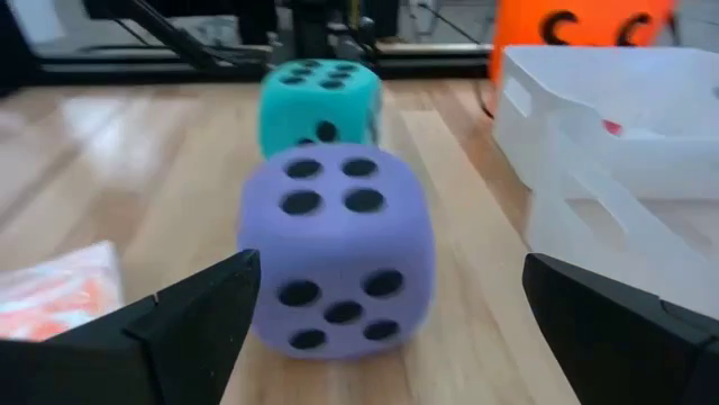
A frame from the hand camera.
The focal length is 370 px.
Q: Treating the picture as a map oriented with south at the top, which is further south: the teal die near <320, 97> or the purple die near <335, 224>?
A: The teal die.
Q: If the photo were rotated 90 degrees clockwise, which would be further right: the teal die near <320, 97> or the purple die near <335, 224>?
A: The teal die.
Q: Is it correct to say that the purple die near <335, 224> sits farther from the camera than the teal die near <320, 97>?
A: No.
